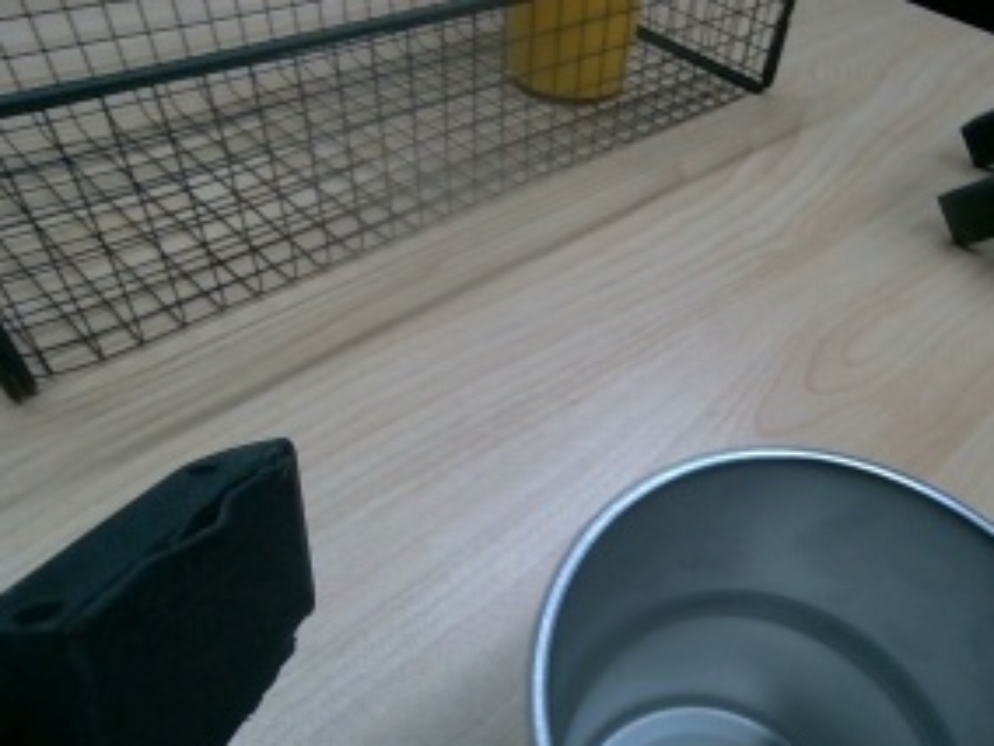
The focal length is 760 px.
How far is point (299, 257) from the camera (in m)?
0.27
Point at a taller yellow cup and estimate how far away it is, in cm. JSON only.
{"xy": [568, 36], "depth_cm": 35.0}
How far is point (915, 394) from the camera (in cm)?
25.9
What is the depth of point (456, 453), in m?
0.22
